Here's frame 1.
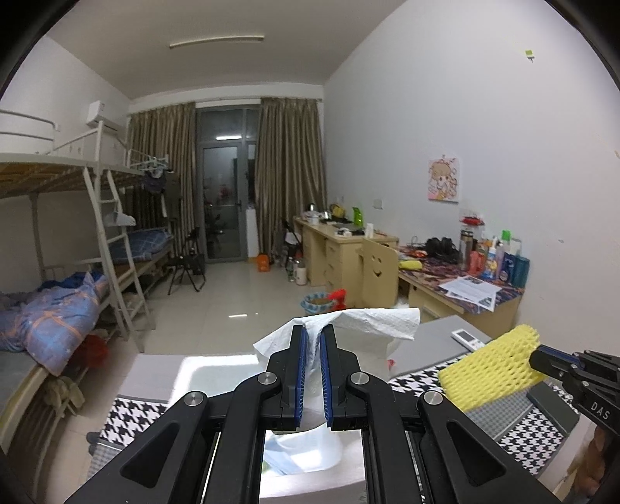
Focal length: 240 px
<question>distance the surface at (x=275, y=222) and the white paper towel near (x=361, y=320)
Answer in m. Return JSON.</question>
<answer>{"estimate_m": 3.68}</answer>
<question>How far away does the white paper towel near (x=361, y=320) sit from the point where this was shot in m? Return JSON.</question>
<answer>{"estimate_m": 0.12}</answer>
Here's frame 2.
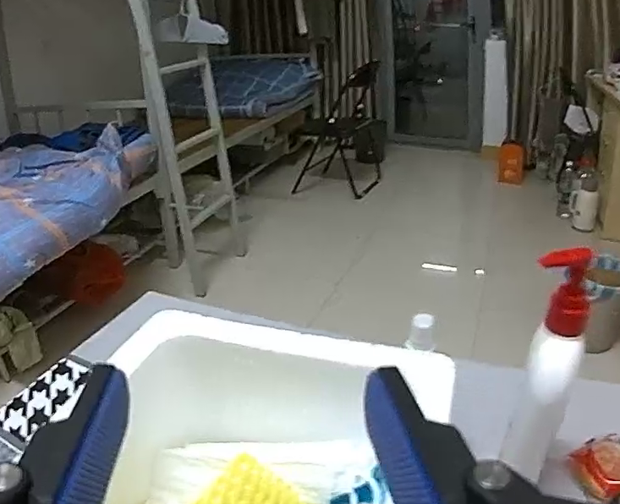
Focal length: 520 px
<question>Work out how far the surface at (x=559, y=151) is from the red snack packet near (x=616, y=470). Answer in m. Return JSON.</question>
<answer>{"estimate_m": 2.99}</answer>
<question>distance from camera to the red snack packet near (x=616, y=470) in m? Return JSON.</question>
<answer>{"estimate_m": 0.33}</answer>
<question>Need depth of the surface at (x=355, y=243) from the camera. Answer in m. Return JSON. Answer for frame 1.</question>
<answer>{"estimate_m": 1.81}</answer>
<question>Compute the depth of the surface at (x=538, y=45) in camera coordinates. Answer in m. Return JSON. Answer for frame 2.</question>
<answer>{"estimate_m": 3.08}</answer>
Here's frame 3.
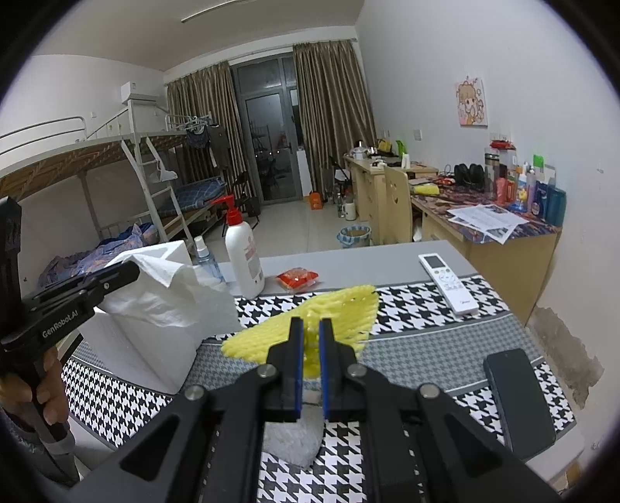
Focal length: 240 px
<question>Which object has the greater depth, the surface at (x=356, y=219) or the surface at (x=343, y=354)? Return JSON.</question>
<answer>{"estimate": "surface at (x=356, y=219)"}</answer>
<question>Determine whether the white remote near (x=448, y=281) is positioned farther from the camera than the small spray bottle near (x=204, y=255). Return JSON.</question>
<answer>{"estimate": false}</answer>
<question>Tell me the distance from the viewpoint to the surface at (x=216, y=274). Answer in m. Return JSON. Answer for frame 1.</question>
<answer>{"estimate_m": 3.25}</answer>
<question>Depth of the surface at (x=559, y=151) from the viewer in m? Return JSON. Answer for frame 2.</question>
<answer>{"estimate_m": 2.90}</answer>
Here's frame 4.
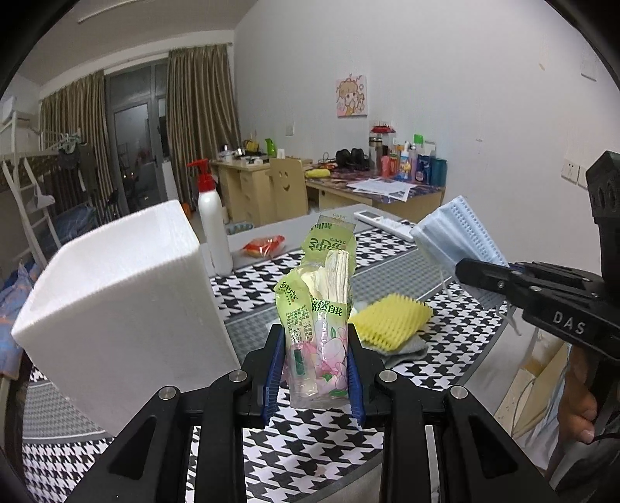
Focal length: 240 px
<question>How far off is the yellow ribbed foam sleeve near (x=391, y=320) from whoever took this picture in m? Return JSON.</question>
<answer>{"estimate_m": 0.25}</answer>
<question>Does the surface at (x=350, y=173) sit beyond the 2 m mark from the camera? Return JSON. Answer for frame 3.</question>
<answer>{"estimate": true}</answer>
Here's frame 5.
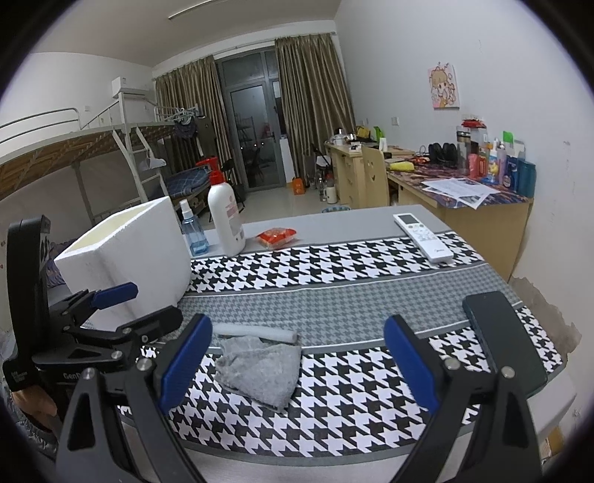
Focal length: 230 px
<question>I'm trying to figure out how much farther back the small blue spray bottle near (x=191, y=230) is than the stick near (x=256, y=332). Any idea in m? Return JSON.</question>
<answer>{"estimate_m": 0.20}</answer>
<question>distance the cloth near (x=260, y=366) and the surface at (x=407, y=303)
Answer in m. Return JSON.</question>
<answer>{"estimate_m": 0.20}</answer>
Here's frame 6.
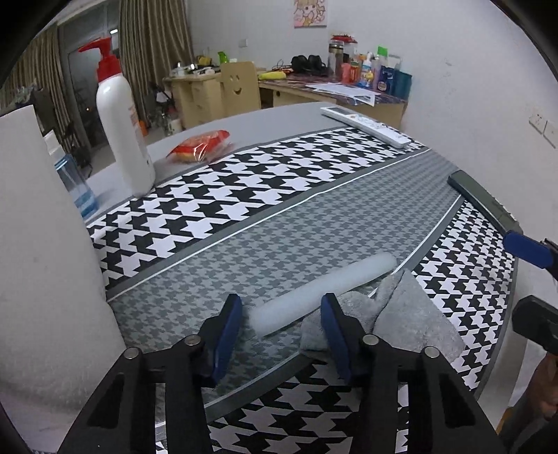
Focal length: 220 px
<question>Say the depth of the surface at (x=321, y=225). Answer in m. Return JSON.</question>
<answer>{"estimate_m": 0.18}</answer>
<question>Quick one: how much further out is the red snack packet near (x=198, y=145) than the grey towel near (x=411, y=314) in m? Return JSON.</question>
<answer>{"estimate_m": 0.12}</answer>
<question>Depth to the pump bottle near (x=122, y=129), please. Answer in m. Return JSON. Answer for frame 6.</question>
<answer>{"estimate_m": 0.15}</answer>
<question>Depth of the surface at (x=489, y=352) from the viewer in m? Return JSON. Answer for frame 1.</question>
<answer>{"estimate_m": 0.17}</answer>
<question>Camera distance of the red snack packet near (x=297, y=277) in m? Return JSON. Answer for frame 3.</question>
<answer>{"estimate_m": 0.45}</answer>
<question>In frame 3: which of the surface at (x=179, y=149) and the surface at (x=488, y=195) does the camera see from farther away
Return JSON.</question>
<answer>{"estimate": "surface at (x=179, y=149)"}</answer>
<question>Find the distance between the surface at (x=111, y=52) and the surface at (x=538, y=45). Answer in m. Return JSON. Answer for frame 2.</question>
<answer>{"estimate_m": 2.79}</answer>
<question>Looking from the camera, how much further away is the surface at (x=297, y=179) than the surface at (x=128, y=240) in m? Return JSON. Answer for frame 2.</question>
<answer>{"estimate_m": 0.94}</answer>
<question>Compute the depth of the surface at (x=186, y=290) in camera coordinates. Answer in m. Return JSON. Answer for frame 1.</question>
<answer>{"estimate_m": 2.68}</answer>
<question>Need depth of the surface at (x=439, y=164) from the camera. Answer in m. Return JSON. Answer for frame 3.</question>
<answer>{"estimate_m": 1.56}</answer>
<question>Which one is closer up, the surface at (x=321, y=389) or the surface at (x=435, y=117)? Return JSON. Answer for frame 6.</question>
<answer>{"estimate": "surface at (x=321, y=389)"}</answer>
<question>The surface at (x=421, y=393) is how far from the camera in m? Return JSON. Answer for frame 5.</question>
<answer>{"estimate_m": 0.07}</answer>
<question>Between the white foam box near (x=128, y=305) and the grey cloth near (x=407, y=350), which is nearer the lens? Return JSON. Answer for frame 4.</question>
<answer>{"estimate": "white foam box"}</answer>
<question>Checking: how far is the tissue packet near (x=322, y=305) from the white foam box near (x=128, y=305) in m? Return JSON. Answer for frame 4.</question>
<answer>{"estimate_m": 0.12}</answer>
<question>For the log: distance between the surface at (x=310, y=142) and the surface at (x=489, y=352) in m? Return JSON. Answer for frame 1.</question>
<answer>{"estimate_m": 3.91}</answer>
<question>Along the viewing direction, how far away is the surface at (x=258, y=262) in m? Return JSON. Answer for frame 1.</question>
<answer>{"estimate_m": 3.33}</answer>
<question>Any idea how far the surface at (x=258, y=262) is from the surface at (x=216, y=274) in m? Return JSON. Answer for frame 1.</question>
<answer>{"estimate_m": 0.66}</answer>
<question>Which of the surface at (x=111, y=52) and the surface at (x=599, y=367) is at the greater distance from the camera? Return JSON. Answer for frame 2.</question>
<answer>{"estimate": "surface at (x=111, y=52)"}</answer>
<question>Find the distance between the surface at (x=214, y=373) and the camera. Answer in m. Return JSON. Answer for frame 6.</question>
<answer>{"estimate_m": 0.06}</answer>
